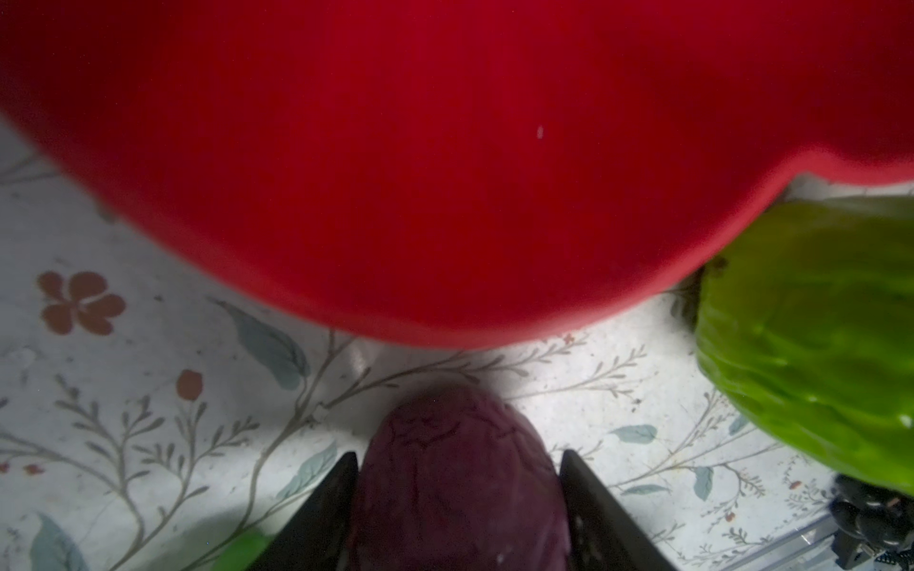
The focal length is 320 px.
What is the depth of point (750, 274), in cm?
9.5
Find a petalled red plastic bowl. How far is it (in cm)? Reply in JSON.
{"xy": [519, 127], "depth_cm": 5.4}
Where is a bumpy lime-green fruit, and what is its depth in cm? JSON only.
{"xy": [804, 331], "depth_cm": 8.1}
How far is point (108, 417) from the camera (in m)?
0.086
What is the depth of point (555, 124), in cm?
5.4
